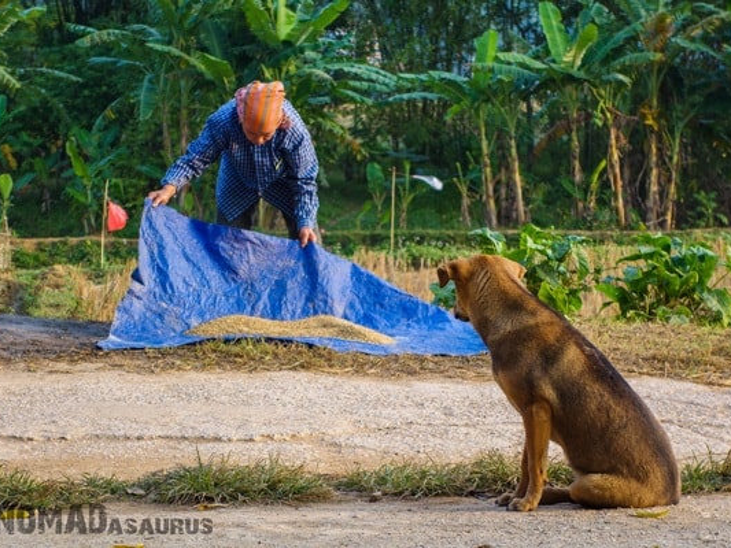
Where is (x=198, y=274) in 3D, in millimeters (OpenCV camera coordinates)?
(-1198, 5, 9392)

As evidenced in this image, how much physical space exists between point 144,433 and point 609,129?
52.9ft

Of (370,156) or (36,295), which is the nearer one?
(36,295)

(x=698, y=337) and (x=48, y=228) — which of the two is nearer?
(x=698, y=337)

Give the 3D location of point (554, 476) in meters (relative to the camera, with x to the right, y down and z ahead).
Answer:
(0.83, 0.89, 5.77)

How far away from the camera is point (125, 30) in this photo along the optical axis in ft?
70.7

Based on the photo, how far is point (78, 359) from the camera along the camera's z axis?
829cm

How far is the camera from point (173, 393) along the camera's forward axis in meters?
7.33

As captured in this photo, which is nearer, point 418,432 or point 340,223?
point 418,432

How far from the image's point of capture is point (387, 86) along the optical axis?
70.4ft

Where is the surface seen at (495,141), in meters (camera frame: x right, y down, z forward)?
(2.37, -2.41, 23.90)

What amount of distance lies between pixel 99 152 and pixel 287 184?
44.5 feet

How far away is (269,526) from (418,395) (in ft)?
9.17

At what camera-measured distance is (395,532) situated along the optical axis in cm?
466

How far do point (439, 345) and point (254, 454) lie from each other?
297 cm

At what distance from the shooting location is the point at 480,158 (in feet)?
77.9

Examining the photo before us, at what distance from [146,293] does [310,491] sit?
4090 millimetres

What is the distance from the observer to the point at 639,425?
4.95 metres

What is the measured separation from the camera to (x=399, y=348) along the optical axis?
28.6 feet

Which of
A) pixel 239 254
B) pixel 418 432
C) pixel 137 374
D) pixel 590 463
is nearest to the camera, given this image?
pixel 590 463

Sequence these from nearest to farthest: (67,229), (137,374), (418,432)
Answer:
(418,432)
(137,374)
(67,229)

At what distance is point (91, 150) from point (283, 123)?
13.6 m

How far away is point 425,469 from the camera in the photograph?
5.72m
